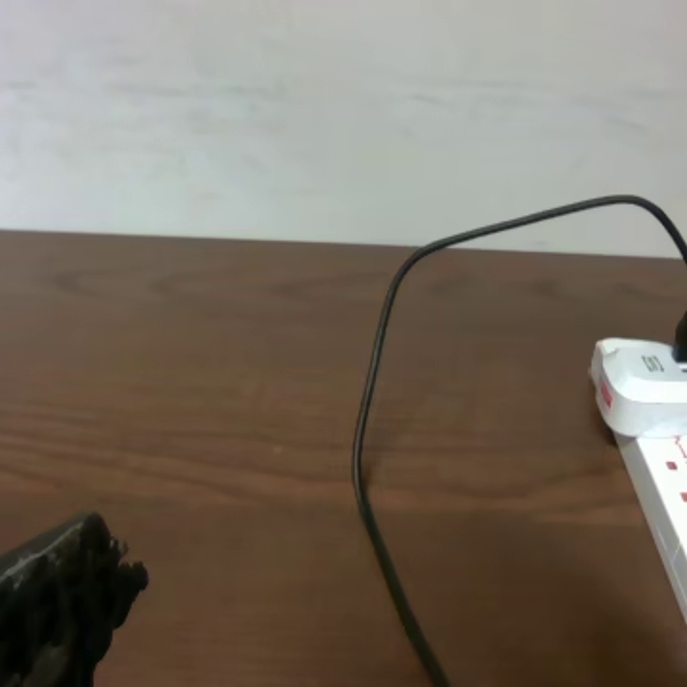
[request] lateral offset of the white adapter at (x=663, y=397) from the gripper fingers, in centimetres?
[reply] right: 13
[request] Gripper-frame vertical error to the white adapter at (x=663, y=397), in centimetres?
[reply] down: 9
